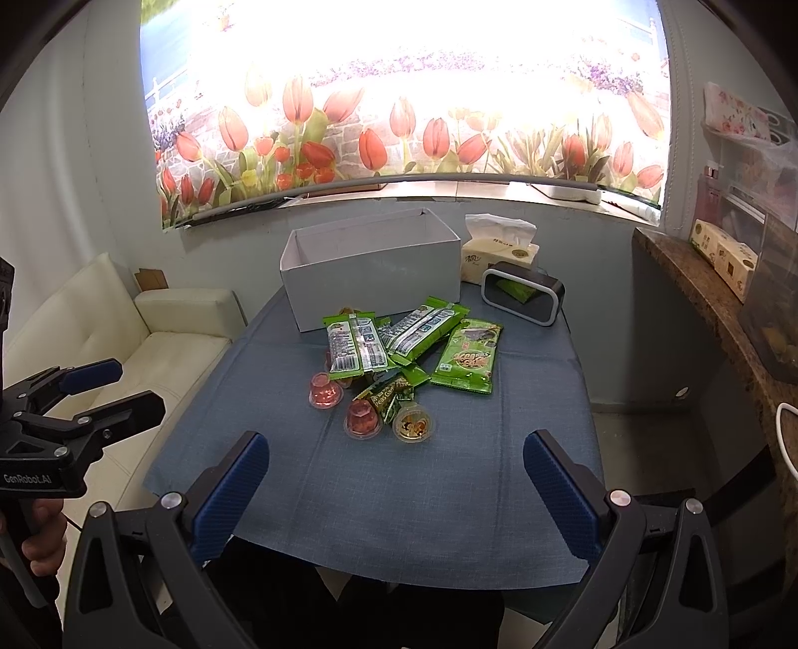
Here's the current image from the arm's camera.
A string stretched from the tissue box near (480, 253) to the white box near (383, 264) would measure 19 centimeters.
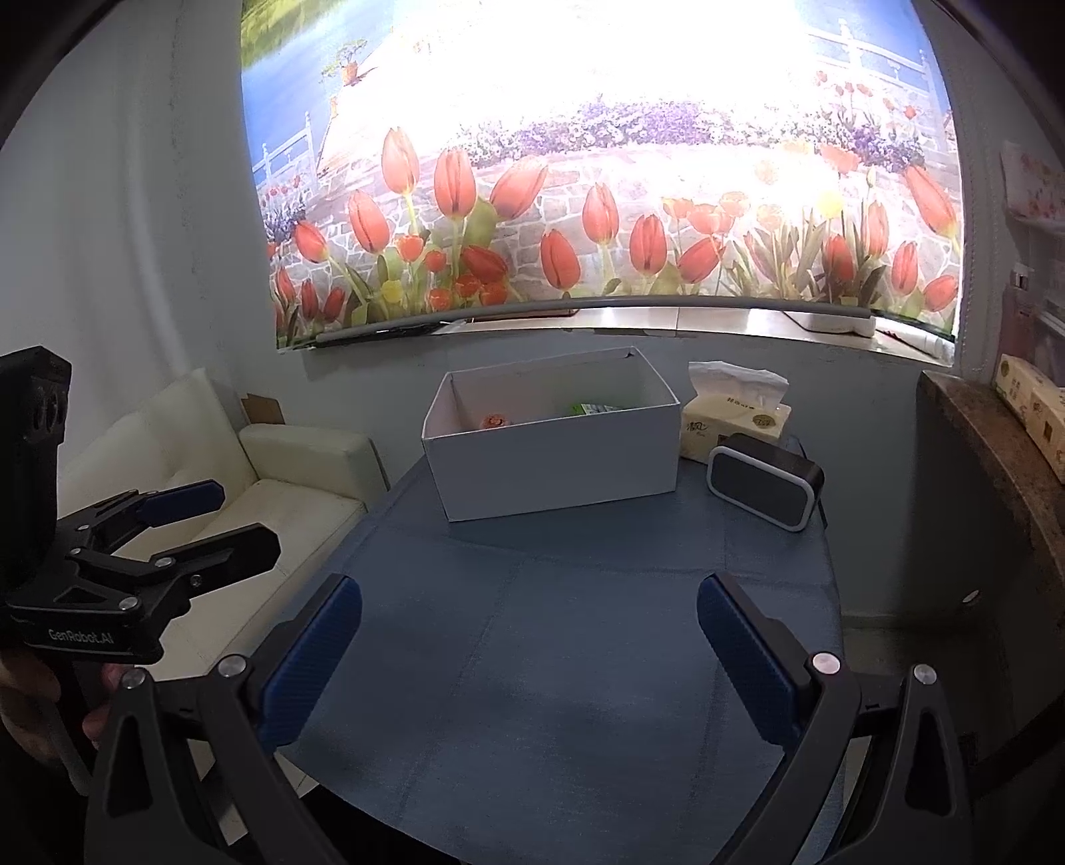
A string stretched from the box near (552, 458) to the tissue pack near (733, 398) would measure 25 centimeters.
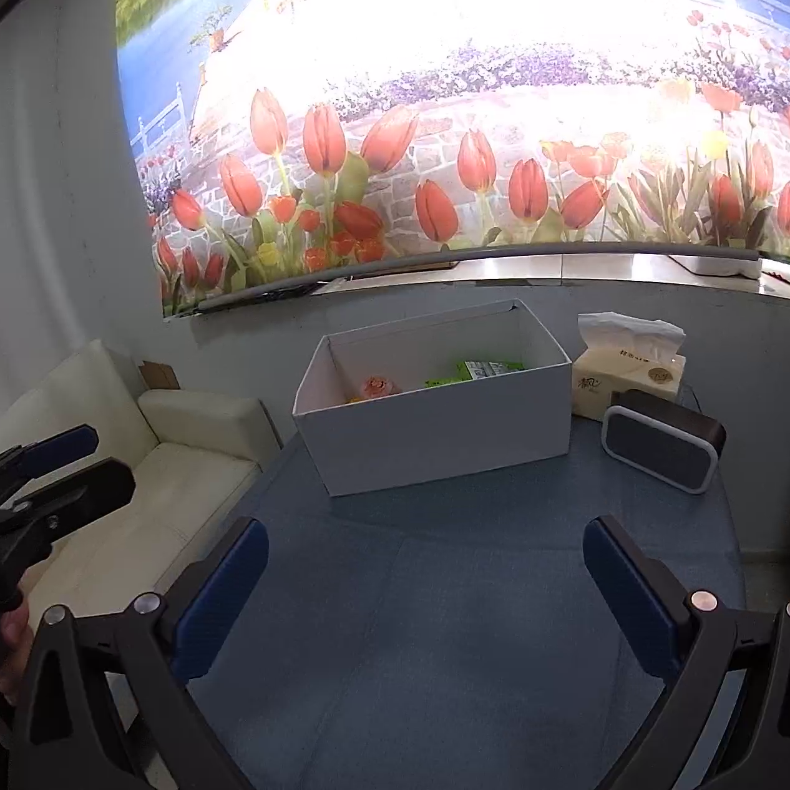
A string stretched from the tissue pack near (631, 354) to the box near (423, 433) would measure 27 centimeters.
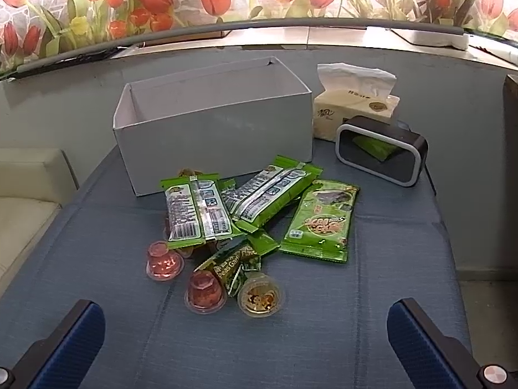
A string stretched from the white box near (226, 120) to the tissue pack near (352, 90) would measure 23 centimeters.
